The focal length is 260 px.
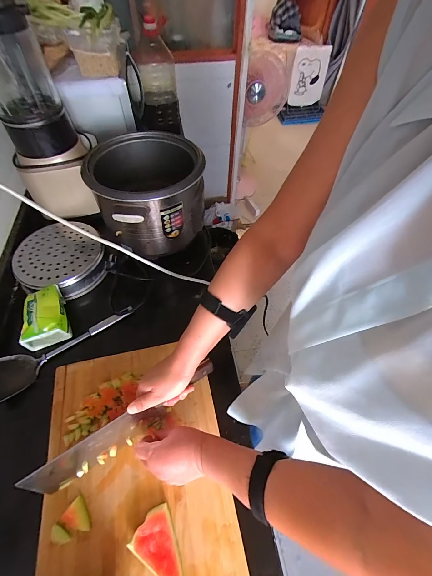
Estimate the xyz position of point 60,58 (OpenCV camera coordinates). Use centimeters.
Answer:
(-37.7, -55.6, 61.0)

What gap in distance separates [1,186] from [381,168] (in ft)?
1.47

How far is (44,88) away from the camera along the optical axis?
56.8 centimetres

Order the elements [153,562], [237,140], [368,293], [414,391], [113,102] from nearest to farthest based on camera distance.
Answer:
[414,391] → [368,293] → [153,562] → [113,102] → [237,140]

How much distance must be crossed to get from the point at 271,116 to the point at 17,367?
183.7 cm

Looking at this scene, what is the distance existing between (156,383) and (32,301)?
0.37 meters

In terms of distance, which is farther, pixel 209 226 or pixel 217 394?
pixel 209 226

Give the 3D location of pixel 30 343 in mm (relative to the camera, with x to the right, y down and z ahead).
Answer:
(-384, 115, 533)

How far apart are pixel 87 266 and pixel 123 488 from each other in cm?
45.2

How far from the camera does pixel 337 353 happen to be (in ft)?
0.65

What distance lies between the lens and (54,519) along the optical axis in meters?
0.40

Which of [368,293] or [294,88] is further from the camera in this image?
[294,88]

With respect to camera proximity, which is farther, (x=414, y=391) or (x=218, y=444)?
(x=218, y=444)

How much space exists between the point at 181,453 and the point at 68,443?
0.737 feet

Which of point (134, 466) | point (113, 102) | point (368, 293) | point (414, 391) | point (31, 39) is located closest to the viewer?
point (414, 391)

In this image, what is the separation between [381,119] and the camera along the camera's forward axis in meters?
0.18

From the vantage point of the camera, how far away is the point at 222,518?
0.41m

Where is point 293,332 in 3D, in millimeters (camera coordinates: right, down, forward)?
(73, 41, 248)

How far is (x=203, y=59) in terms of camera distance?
101.8 centimetres

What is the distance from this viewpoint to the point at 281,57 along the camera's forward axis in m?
2.17

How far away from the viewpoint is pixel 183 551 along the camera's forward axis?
38.6 cm

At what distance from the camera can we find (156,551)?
14.65 inches

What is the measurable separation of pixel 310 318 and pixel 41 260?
64.6 centimetres
